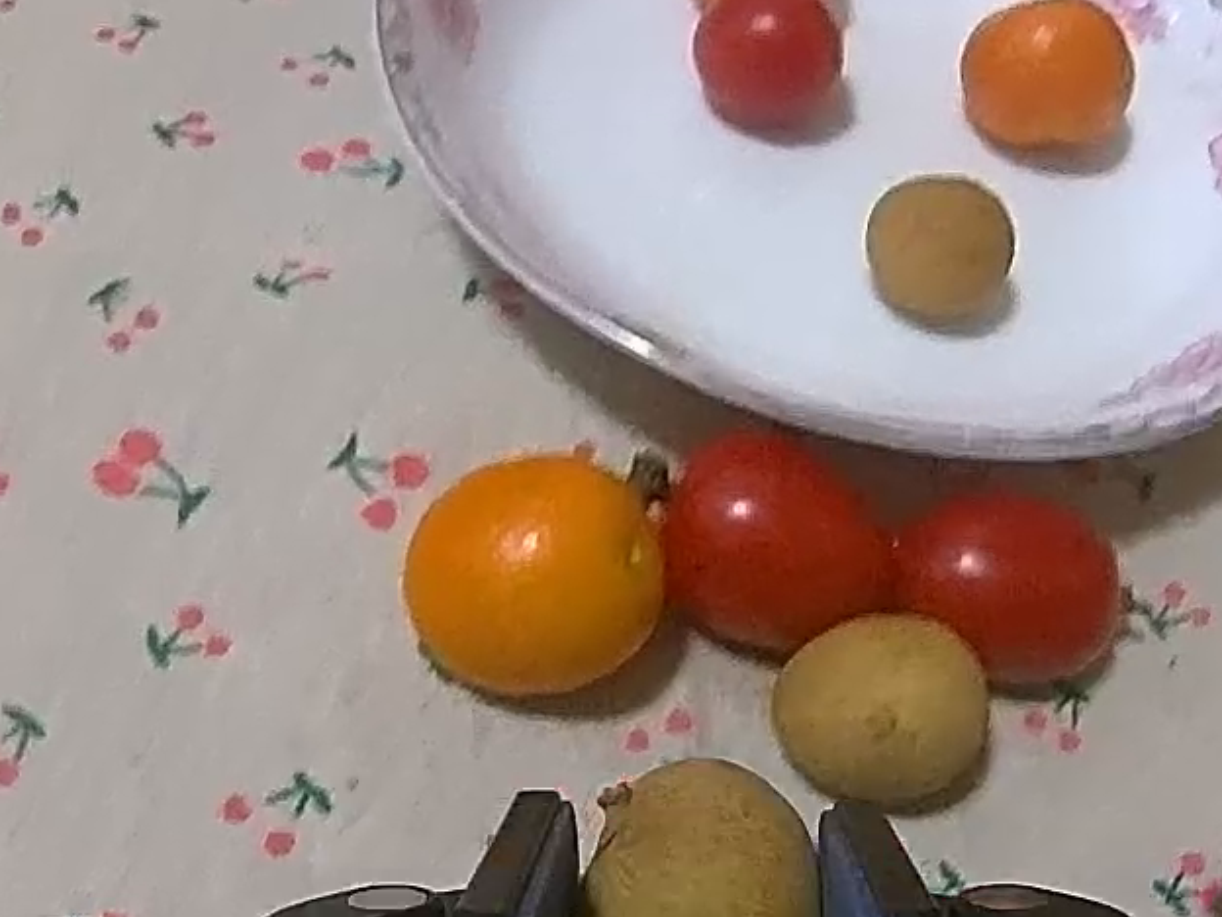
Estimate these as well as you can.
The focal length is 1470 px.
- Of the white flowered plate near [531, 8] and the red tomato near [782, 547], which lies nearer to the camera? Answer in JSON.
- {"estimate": "red tomato"}
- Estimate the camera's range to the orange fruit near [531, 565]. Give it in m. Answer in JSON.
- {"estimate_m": 0.19}
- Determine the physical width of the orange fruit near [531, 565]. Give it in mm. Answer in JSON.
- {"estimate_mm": 35}
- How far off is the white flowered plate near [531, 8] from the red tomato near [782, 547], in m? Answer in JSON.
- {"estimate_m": 0.13}
